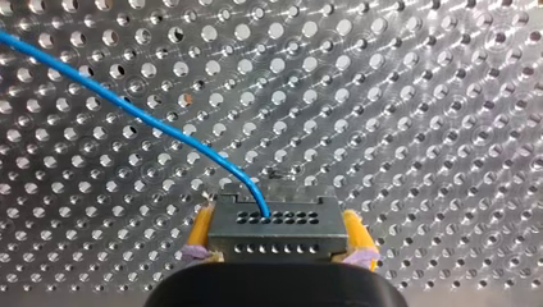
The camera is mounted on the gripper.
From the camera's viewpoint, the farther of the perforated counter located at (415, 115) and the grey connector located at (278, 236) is the perforated counter.
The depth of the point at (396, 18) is 0.22 m.
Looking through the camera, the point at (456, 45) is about 0.22 m away.
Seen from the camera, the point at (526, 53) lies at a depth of 0.22 m.
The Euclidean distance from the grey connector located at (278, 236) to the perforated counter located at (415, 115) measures 0.15 m.
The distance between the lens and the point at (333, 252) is 0.13 m.
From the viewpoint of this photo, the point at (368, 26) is 0.22 m away.
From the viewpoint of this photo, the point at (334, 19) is 0.22 m away.
